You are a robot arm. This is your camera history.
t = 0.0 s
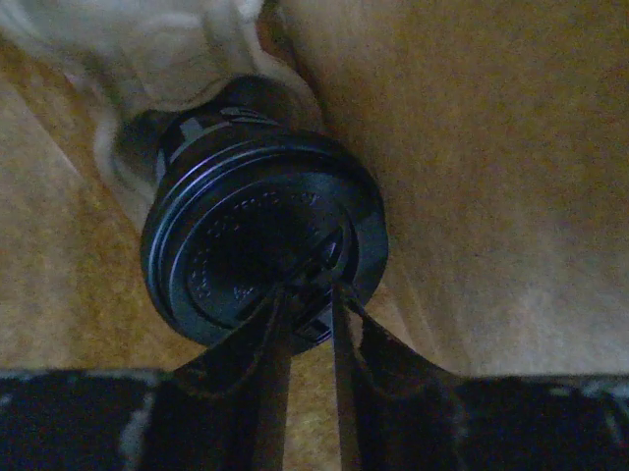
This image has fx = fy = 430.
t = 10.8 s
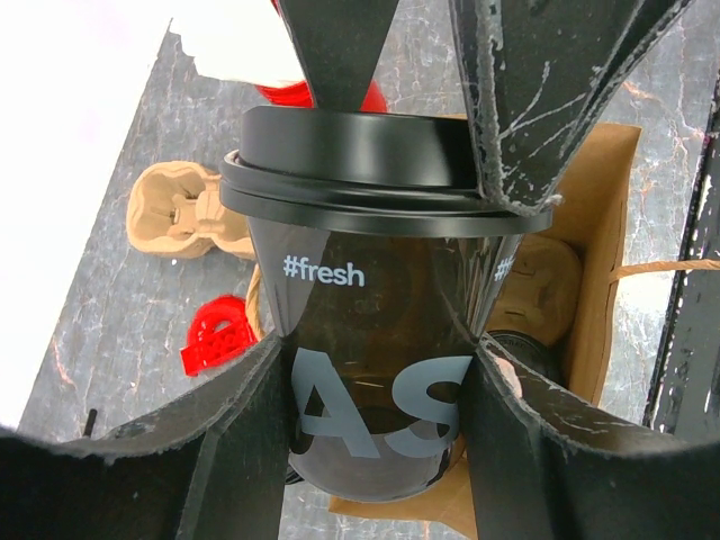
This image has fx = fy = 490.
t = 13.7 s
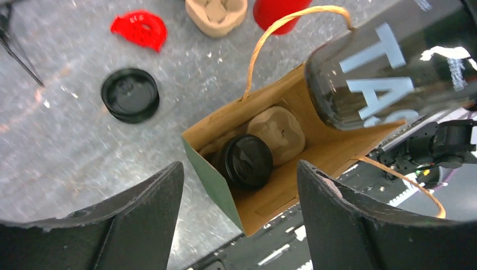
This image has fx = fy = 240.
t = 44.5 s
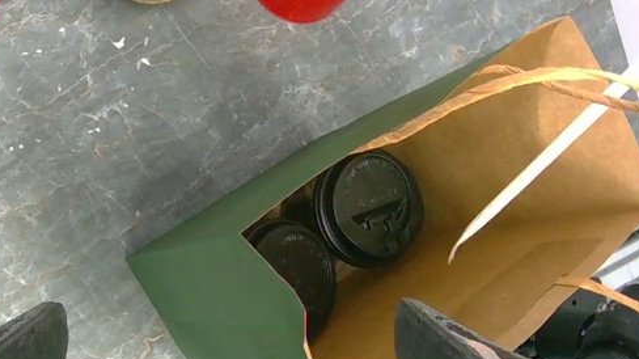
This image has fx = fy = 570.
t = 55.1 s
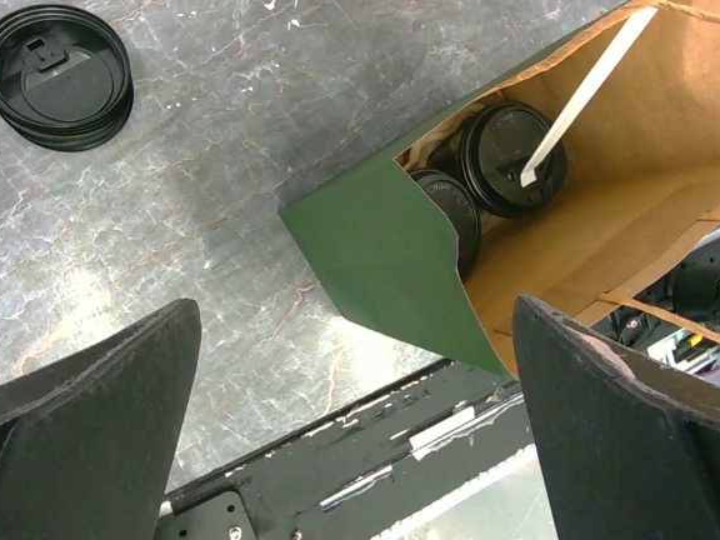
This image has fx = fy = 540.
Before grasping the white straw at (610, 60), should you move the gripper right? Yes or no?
yes
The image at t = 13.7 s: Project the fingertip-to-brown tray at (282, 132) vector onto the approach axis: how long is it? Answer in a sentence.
Measured along the approach axis, the fingertips are short of the brown tray at (282, 132) by 229 mm.
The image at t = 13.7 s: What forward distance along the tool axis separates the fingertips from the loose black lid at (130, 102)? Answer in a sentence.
Along where the gripper points, the separation between its tips and the loose black lid at (130, 102) is 237 mm.
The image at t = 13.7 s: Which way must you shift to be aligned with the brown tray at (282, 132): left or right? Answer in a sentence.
The brown tray at (282, 132) lies to the gripper's right.
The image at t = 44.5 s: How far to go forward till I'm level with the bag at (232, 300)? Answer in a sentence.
The gripper's remaining advance to be level with the bag at (232, 300) is 73 mm.
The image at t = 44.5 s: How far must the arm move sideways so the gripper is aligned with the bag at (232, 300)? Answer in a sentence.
To be in line with the bag at (232, 300), the fingertips should slide 1 mm right.
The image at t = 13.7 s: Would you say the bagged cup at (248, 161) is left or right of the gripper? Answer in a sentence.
The bagged cup at (248, 161) is positioned to the gripper's right.
